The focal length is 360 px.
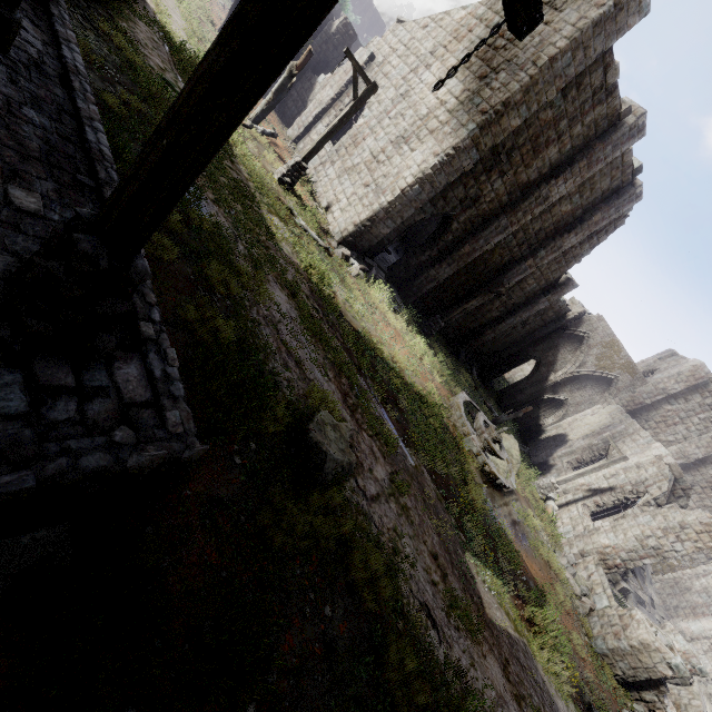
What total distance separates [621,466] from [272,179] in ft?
75.0

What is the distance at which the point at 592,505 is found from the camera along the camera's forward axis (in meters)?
19.1

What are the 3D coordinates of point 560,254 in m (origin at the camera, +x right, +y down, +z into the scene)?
(11.88, -5.92, 20.72)

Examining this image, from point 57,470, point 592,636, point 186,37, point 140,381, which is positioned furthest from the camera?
point 186,37

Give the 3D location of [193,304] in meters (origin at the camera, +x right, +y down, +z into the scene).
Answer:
(-2.65, -0.84, 5.79)

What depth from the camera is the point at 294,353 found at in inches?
301

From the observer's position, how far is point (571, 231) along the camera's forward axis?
18688mm

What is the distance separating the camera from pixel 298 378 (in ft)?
23.9

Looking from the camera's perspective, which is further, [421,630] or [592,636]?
[592,636]

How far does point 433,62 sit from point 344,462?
17462 mm

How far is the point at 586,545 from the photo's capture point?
634 inches

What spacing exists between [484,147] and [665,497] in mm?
18039

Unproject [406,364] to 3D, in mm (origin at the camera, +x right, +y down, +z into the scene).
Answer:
(1851, 305, 13016)

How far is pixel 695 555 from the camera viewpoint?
27.5 meters

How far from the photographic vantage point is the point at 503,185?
15.5 meters

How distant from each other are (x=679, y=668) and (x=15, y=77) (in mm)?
20739

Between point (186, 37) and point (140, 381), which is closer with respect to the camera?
point (140, 381)

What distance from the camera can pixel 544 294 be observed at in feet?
77.2

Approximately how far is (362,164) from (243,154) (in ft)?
20.8

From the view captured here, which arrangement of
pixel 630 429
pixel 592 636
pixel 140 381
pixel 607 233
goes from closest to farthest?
pixel 140 381 < pixel 592 636 < pixel 607 233 < pixel 630 429

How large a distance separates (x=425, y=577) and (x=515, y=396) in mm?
26160

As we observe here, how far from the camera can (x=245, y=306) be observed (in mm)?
7359

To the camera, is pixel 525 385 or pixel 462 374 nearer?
pixel 462 374
